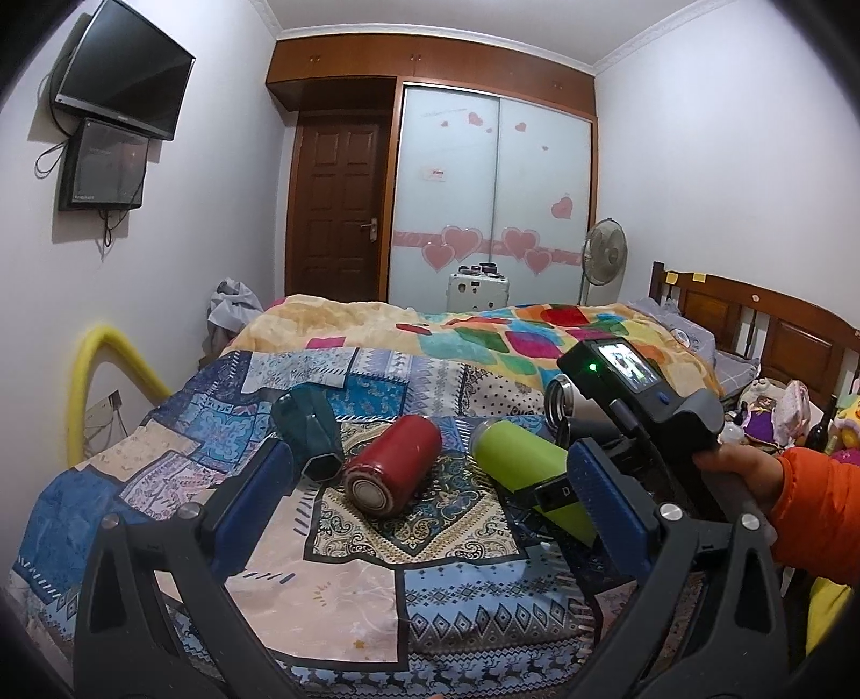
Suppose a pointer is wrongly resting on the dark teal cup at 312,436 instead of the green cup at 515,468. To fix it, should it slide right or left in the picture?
Right.
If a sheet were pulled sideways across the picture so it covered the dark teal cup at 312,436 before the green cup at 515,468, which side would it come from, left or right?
Left.
